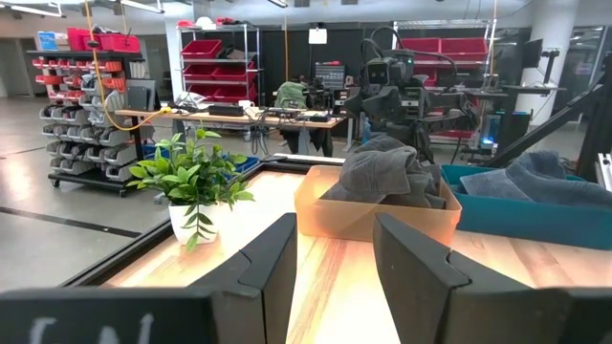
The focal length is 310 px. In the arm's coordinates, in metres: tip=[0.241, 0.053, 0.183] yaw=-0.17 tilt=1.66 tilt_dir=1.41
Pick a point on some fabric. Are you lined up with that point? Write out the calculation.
Fabric: pixel (385, 178)
Going straight down, the gripper lands: below the image
Gap right in the image ~ 0.104 m
Gap up in the image ~ 0.340 m
Image right, in the arm's axes = (cos(yaw), sin(yaw)) = (cos(-0.17), sin(-0.17)) = (0.986, -0.169)
Image up, in the arm's axes = (-sin(yaw), cos(yaw)) = (0.169, 0.986)
Move = gap right * image right + gap up * image up = 0.104 * (0.986, -0.169) + 0.340 * (0.169, 0.986) = (0.160, 0.318) m
Target = tip + move = (0.241, 0.053) + (0.160, 0.318) = (0.401, 0.371) m
Distance to move = sqrt(0.160**2 + 0.318**2) = 0.356 m
Lined up (within 0.02 m)? 0.356 >= 0.02, so no
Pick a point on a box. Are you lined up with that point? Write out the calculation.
Box: pixel (335, 219)
Going straight down, the gripper lands: below the image
Gap right in the image ~ 0.034 m
Gap up in the image ~ 0.350 m
Image right, in the arm's axes = (cos(yaw), sin(yaw)) = (cos(-0.17), sin(-0.17)) = (0.986, -0.169)
Image up, in the arm's axes = (-sin(yaw), cos(yaw)) = (0.169, 0.986)
Move = gap right * image right + gap up * image up = 0.034 * (0.986, -0.169) + 0.350 * (0.169, 0.986) = (0.093, 0.339) m
Target = tip + move = (0.241, 0.053) + (0.093, 0.339) = (0.334, 0.392) m
Distance to move = sqrt(0.093**2 + 0.339**2) = 0.352 m
Lined up (within 0.02 m)? 0.352 >= 0.02, so no
